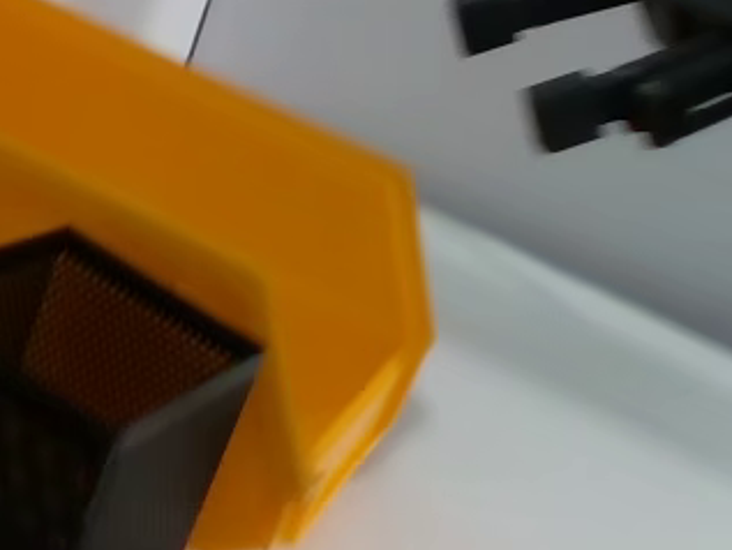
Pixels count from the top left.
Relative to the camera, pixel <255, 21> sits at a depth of 87.5 cm.
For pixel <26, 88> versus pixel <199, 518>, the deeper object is pixel <26, 88>.
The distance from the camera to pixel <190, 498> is 39.1 cm.
